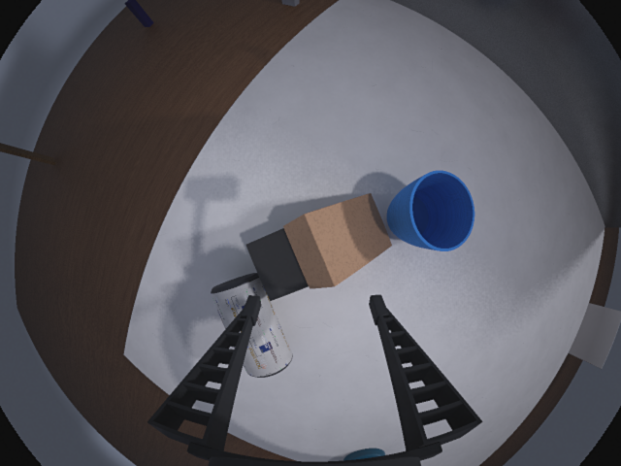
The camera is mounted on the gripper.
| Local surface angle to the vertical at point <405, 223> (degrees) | 1° |
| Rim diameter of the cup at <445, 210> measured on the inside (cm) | 7 cm |
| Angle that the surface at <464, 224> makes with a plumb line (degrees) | 1° |
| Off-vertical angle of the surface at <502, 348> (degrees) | 90° |
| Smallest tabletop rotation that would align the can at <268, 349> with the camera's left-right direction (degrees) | 71° |
